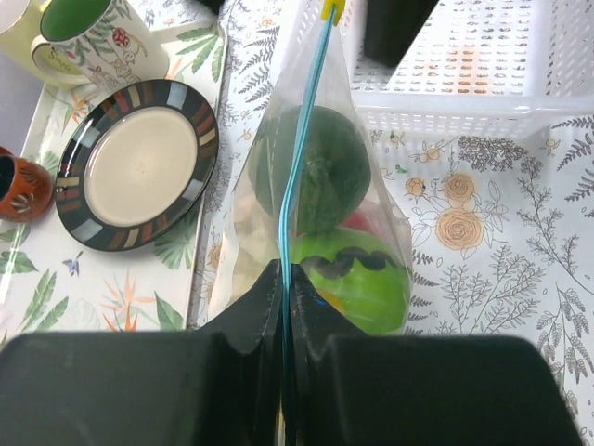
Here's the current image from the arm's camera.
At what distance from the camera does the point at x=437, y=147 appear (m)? 0.361 m
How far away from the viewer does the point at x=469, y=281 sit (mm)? 316 mm
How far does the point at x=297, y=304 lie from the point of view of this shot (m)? 0.098 m
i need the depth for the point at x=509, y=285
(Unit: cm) 30.6 cm
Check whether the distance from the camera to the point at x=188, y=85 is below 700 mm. yes
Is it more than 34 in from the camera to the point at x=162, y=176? no
